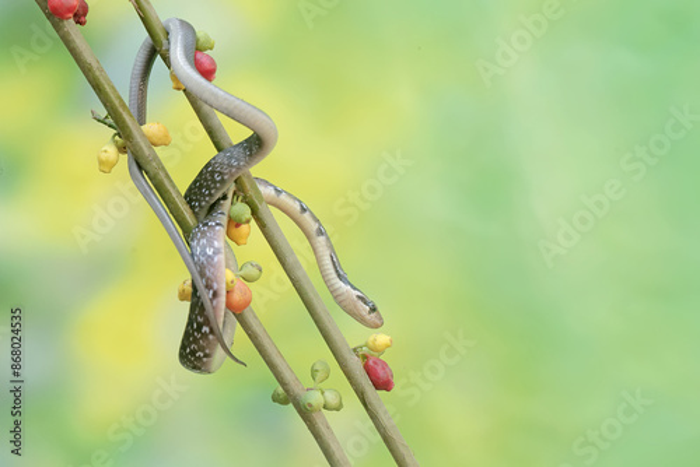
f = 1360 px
I'm curious how wide the berry cluster near (314, 393) is. A rough figure will do.
Just about 4 cm.
Along whichever side is longest, how long is the snake coil near (219, 203)? A rough figure will do.
Roughly 22 cm at its longest.
